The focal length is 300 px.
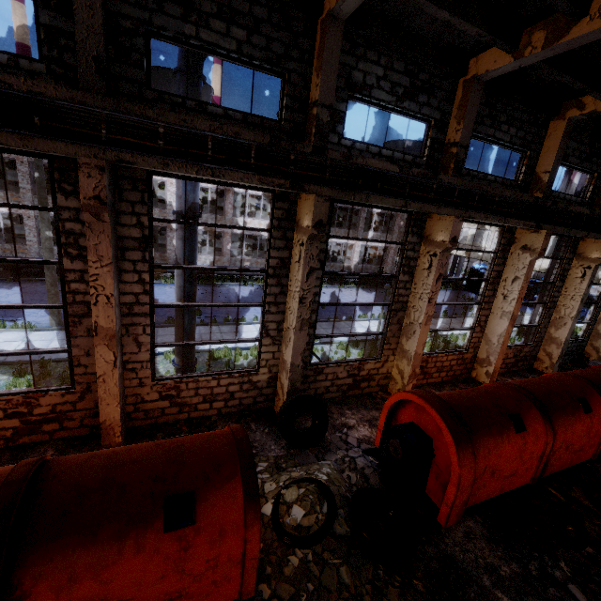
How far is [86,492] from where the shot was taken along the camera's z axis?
4016mm

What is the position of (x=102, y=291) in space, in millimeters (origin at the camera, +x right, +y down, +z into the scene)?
(-3970, -179, 6035)

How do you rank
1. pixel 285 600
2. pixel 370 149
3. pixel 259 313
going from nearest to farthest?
pixel 285 600
pixel 370 149
pixel 259 313

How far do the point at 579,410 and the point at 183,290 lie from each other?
11368 mm

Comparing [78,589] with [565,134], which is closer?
[78,589]

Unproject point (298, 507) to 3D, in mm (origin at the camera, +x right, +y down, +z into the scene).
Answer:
(-46, 4019, 5832)

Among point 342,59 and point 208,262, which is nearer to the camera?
point 342,59

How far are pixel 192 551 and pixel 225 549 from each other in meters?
0.47

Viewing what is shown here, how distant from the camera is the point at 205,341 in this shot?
809 centimetres

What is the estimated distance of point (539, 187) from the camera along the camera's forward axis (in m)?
10.7

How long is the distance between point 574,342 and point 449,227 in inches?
508

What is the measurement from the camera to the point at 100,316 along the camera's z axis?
20.2ft

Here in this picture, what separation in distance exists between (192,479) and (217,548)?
0.99 m

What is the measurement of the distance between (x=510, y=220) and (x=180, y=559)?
11777 millimetres

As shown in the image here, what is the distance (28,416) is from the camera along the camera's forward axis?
22.7 ft

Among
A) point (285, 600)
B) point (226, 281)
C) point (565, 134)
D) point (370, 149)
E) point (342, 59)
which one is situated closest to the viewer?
point (285, 600)

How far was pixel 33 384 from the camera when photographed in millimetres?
9750

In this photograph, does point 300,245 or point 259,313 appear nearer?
point 300,245

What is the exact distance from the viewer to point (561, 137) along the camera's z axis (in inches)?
398

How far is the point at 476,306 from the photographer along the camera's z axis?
12.2 m

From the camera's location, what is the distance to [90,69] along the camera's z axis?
5191mm

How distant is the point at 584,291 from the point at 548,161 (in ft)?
21.0

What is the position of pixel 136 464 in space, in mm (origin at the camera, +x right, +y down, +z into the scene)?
(-2435, 2435, 4465)
